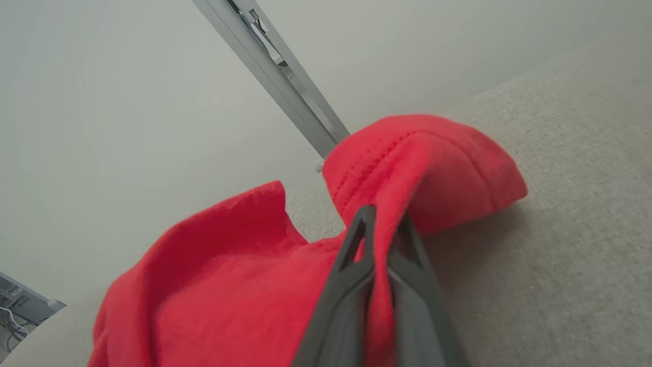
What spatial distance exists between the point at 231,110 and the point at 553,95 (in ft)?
1.526

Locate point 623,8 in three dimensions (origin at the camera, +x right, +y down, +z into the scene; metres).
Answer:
(0.401, -0.236, 0.418)

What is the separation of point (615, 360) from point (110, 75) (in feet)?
2.145

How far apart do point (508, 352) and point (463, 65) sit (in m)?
0.443

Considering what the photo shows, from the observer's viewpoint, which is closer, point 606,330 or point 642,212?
point 606,330

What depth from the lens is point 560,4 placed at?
42.6 centimetres

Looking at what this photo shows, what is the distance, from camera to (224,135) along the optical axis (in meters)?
0.615

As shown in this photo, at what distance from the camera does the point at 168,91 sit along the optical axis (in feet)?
1.886

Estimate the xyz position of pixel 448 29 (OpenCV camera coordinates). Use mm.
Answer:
(167, -211, 467)

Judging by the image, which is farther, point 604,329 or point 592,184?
point 592,184

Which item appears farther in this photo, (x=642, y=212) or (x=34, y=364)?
(x=34, y=364)

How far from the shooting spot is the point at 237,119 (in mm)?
595

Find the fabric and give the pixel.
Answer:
[222, 285]

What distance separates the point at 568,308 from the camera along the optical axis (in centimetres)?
13.9

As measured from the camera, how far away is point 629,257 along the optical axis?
0.138 metres

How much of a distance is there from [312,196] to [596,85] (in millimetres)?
245

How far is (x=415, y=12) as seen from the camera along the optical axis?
0.460m

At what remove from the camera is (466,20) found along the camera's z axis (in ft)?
1.495
